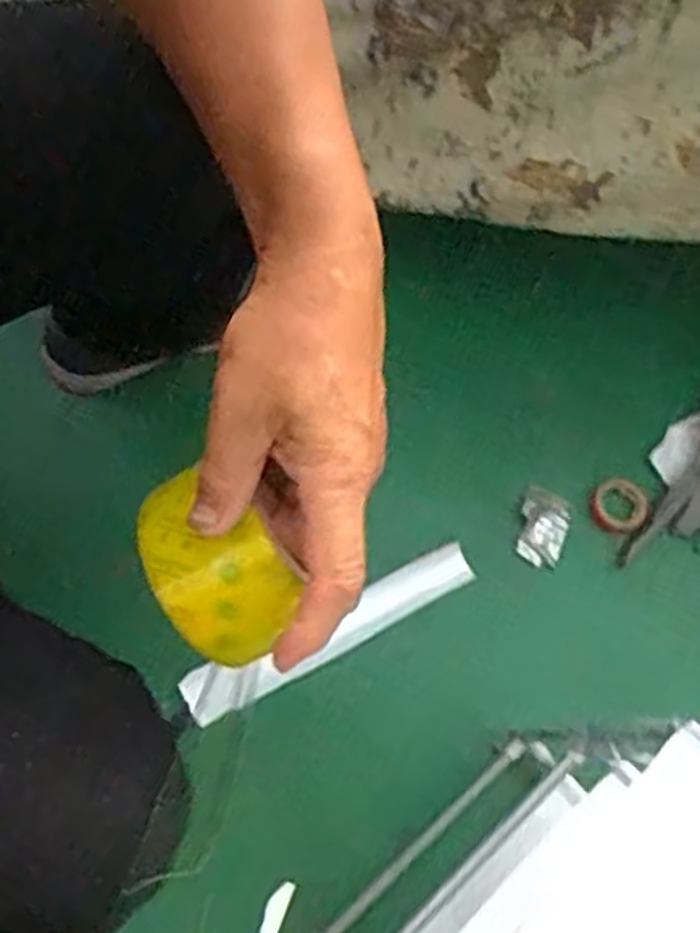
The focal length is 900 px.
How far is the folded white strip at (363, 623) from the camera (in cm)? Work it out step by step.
Edge pixels: (185, 706), (468, 563)
Physical span: about 28.4 cm
Apparent span = sqrt((468 - 185)^2 + (706 - 563)^2) = 317 px
Depth = focal length * physical span / apparent span = 900 * 28.4 / 317 = 80.6 cm
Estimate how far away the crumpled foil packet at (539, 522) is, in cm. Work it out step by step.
Edge pixels: (548, 491), (536, 568)
Physical span: about 7.3 cm
Apparent span = sqrt((548 - 536)^2 + (568 - 491)^2) = 78 px
Depth = focal length * physical span / apparent span = 900 * 7.3 / 78 = 84.2 cm
